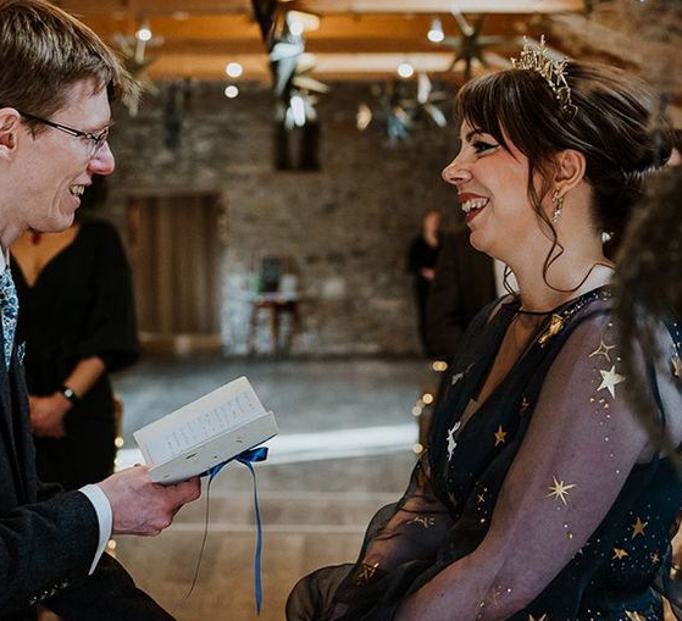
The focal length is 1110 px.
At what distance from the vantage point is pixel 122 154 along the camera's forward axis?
15.4 meters

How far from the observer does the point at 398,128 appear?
12455 millimetres

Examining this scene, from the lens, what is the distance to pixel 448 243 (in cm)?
456

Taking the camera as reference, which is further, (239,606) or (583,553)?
(239,606)

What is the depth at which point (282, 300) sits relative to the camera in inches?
586

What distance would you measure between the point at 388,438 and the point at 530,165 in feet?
22.8

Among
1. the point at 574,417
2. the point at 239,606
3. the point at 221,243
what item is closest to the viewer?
the point at 574,417

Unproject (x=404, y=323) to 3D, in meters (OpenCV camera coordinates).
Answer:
(0.88, 0.19, 15.39)

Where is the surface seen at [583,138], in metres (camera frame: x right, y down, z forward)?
(0.36, -0.25, 1.62)

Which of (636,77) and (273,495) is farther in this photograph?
(273,495)

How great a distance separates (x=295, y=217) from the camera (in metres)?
15.3

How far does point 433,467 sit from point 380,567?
178 millimetres

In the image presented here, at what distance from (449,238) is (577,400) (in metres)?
3.11

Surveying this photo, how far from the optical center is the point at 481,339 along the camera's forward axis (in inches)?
72.3

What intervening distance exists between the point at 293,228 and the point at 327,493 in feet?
29.0

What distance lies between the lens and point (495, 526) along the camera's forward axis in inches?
59.8

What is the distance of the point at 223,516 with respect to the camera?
6243 mm

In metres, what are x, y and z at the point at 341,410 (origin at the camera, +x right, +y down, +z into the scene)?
(0.00, 0.90, 10.01)

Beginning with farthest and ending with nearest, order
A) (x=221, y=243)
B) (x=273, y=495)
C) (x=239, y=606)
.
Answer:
1. (x=221, y=243)
2. (x=273, y=495)
3. (x=239, y=606)

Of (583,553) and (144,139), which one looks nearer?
(583,553)

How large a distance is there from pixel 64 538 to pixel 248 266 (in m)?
13.9

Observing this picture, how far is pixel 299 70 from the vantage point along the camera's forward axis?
8.00 m

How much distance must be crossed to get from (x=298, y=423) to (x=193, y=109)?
738 cm
